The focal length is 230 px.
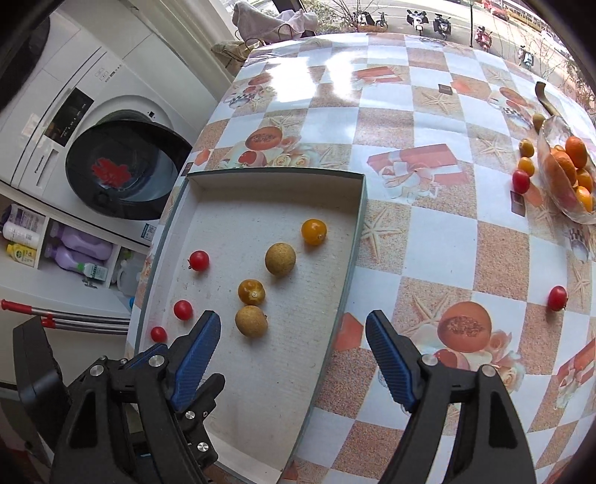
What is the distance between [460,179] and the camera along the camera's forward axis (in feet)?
0.544

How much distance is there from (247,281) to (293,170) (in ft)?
0.345

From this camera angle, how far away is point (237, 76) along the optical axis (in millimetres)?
354

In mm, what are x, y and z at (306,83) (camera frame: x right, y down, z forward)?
(20, -255, 273)

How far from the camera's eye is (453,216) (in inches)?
6.41

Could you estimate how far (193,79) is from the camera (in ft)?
2.994

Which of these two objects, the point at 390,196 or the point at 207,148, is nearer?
the point at 390,196

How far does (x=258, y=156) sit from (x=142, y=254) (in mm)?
908

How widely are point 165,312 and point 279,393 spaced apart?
0.171m

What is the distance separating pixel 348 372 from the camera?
6.45 inches

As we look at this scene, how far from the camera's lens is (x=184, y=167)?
0.318m

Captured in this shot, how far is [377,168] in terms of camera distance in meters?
0.201

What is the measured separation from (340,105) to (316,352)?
0.275 m

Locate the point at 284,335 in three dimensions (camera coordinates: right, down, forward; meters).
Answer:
(-0.006, 0.069, 0.187)

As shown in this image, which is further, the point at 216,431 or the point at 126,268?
the point at 126,268

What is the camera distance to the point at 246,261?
21.9 cm

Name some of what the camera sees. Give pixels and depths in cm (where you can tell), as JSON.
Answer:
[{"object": "checked tablecloth", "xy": [428, 231], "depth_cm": 16.9}, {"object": "lone red tomato", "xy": [557, 298]}]

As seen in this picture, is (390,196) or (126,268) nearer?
(390,196)
